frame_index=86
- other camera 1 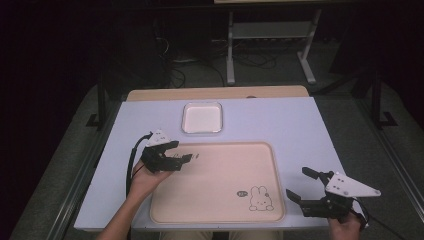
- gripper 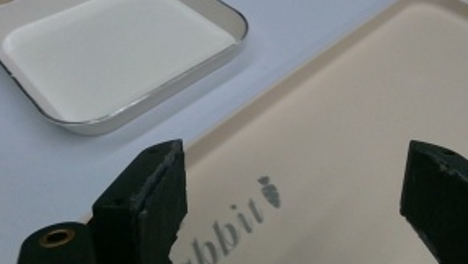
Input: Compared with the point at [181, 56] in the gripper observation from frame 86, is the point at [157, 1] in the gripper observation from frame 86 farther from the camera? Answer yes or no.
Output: Yes.
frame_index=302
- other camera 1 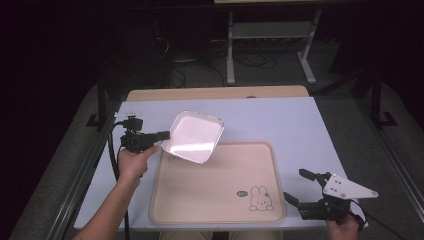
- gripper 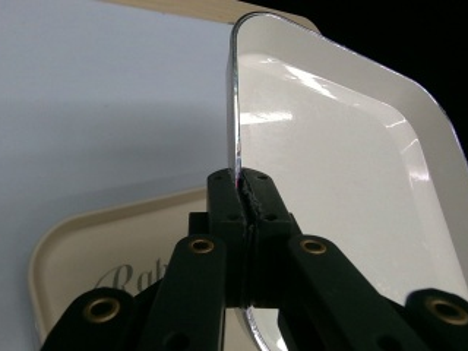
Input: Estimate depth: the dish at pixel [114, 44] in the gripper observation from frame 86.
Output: Around 0.286 m.
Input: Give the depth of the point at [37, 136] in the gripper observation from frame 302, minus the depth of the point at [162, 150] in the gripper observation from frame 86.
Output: 0.130 m.
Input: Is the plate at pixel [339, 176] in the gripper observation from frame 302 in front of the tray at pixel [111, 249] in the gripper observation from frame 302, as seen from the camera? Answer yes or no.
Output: Yes.
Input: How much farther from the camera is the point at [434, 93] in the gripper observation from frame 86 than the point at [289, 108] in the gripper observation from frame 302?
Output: 0.075 m.
